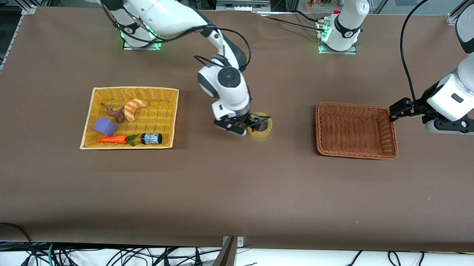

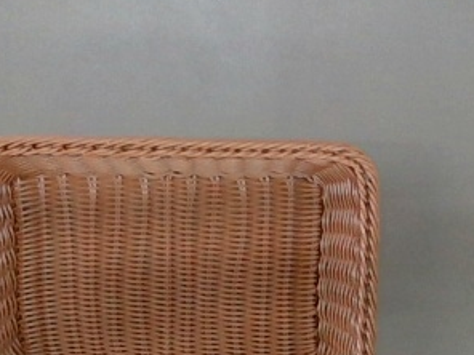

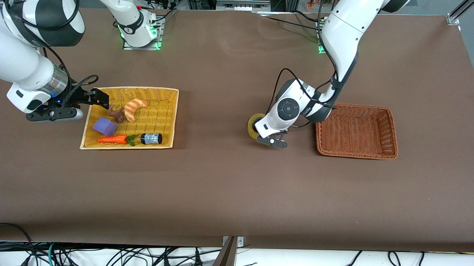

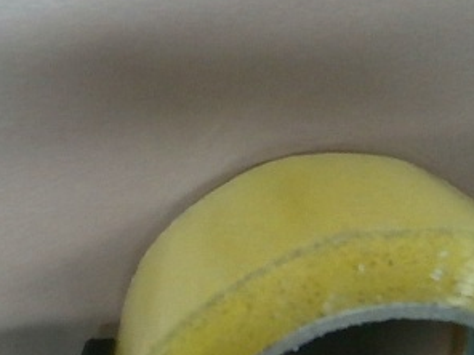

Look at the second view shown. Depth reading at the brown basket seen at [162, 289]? 56.0 centimetres
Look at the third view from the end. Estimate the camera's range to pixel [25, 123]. 53.9 centimetres
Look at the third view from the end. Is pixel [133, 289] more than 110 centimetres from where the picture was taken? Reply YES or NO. NO
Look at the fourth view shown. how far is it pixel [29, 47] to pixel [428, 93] 9.8 centimetres
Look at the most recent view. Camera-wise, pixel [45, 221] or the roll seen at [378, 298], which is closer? The roll seen at [378, 298]
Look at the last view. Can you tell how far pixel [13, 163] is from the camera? 14.7 centimetres
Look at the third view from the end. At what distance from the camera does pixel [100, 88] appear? 53.8 centimetres
